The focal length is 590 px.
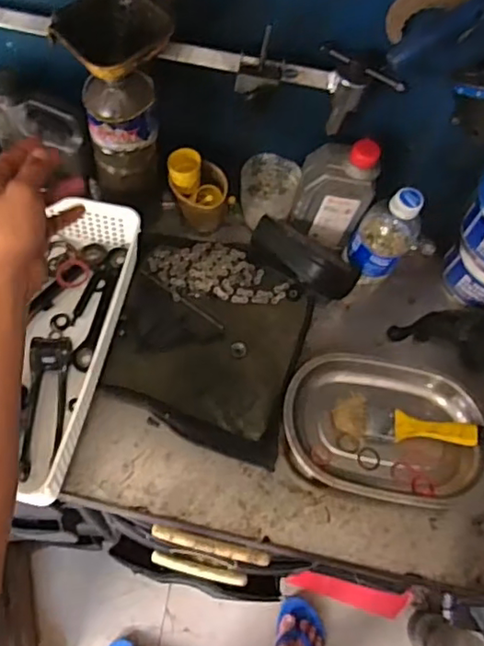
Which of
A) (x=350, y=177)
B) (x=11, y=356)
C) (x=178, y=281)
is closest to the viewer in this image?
(x=11, y=356)

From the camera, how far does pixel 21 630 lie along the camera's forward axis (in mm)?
1126

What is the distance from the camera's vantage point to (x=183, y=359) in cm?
69.1

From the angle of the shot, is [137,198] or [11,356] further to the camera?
[137,198]

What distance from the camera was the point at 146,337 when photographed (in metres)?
0.69

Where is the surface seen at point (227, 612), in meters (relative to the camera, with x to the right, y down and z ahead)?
(-0.038, 0.622, 1.354)

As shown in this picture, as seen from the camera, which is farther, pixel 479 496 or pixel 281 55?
pixel 479 496

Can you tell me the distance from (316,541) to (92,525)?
513 millimetres

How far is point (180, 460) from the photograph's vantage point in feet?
2.13

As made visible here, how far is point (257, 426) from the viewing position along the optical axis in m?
0.67

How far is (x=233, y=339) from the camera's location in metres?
0.71

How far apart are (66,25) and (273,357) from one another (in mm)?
424

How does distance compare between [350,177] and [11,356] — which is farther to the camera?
[350,177]

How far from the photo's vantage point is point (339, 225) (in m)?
0.72

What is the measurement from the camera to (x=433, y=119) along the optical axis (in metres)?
0.63

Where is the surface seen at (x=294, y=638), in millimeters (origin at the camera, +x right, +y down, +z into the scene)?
(102, 647, 1316)

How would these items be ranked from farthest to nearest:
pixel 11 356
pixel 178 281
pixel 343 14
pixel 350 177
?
pixel 178 281
pixel 350 177
pixel 343 14
pixel 11 356

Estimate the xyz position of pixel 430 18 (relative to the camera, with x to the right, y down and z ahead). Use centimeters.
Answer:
(16.7, -27.2, 51.7)

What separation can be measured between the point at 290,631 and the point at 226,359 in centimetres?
87.6

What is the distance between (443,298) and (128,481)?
1.483ft

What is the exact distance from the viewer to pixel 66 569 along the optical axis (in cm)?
132.4

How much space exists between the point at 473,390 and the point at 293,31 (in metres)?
0.46

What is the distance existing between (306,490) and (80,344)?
28.9 cm
